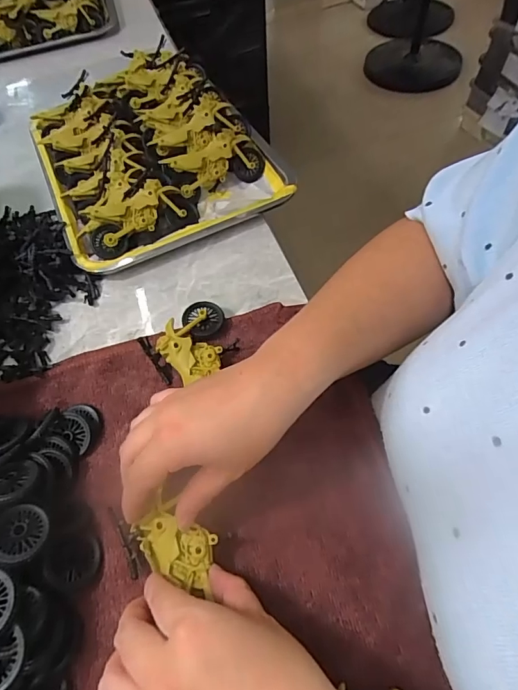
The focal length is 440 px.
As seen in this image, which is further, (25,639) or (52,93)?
(52,93)

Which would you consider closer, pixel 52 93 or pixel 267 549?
pixel 267 549

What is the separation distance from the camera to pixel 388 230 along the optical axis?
36.9 cm

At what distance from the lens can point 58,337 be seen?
1.368 feet

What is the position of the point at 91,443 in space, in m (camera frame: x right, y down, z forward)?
(-0.136, 0.077, 0.351)

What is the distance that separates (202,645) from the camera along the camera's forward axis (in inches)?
8.51

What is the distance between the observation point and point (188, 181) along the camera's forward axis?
0.491 m

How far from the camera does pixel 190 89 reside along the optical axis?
0.534 m

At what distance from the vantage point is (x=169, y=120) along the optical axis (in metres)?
0.515

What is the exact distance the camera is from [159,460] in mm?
260

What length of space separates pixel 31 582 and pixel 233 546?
0.132 m

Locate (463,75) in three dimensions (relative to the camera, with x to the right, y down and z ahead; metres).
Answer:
(0.930, -1.250, 2.019)

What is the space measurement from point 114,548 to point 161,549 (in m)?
0.040

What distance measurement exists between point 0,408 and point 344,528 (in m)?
0.295

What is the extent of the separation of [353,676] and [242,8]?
4.608ft

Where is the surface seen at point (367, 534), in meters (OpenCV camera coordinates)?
(0.070, 0.125, 0.317)

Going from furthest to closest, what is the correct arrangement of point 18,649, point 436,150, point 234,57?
1. point 436,150
2. point 234,57
3. point 18,649

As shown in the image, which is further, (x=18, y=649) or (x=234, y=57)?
(x=234, y=57)

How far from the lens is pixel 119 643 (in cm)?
24.4

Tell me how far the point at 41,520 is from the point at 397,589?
0.763 ft

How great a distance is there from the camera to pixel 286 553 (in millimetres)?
314

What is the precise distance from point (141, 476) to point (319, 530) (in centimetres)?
13.2

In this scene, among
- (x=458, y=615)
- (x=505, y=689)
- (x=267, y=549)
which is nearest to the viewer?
(x=505, y=689)
